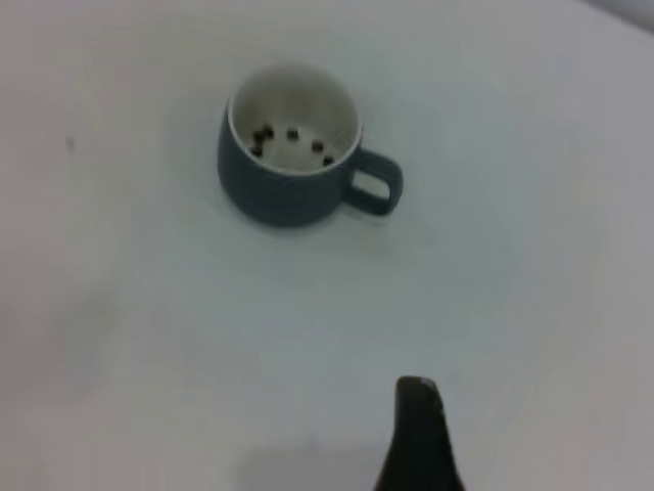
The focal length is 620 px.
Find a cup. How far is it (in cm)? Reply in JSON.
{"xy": [286, 173], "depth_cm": 37.1}
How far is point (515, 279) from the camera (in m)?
0.460
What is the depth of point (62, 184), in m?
0.434
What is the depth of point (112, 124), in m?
0.456
